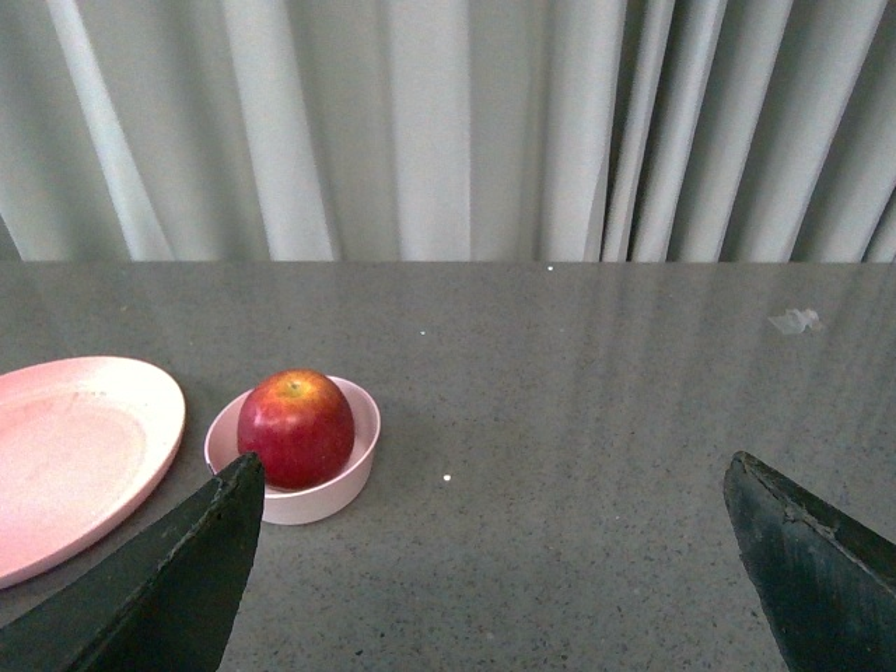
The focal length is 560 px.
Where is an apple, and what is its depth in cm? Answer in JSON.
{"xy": [297, 420], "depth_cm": 34.9}
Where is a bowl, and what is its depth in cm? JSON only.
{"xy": [287, 507], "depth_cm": 35.1}
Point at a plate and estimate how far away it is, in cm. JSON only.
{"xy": [91, 426], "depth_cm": 44.9}
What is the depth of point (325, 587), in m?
0.335
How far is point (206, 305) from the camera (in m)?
0.619
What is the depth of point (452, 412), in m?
0.469
